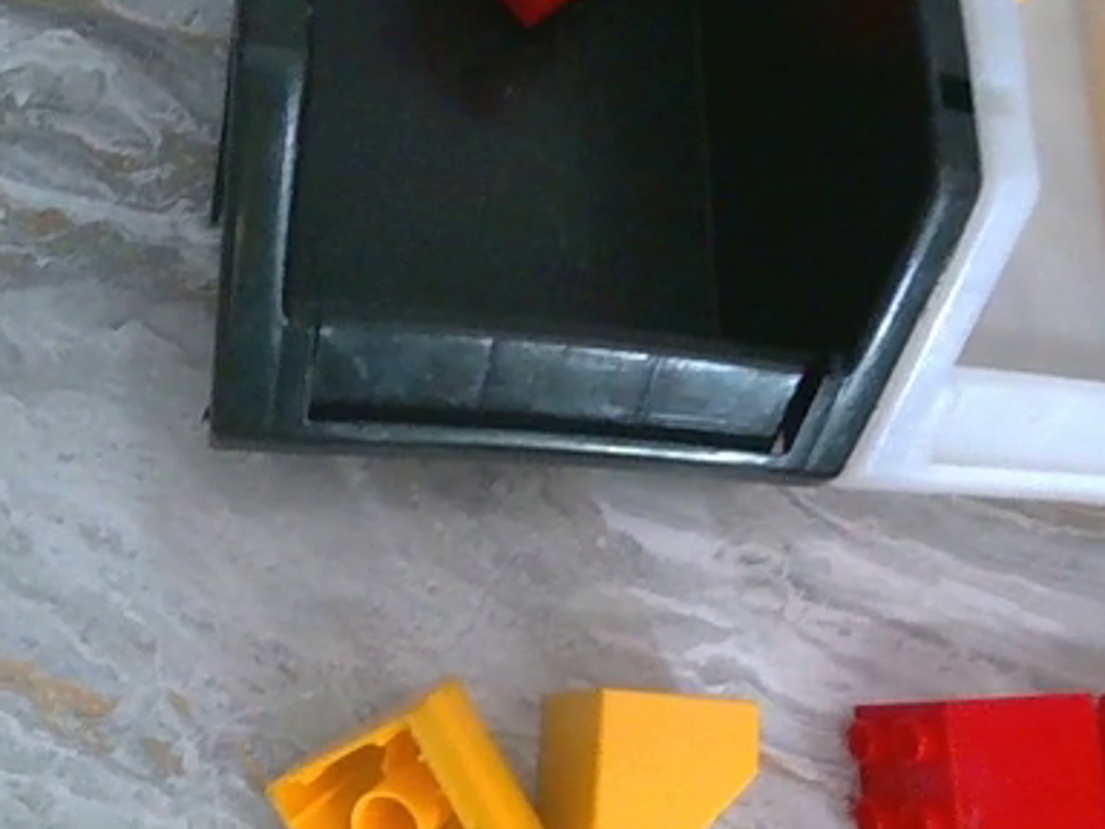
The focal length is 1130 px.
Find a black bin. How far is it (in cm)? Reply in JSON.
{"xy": [651, 225], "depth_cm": 25.4}
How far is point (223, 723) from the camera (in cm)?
20.4
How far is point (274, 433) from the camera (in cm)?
18.6
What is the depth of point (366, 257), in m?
0.229
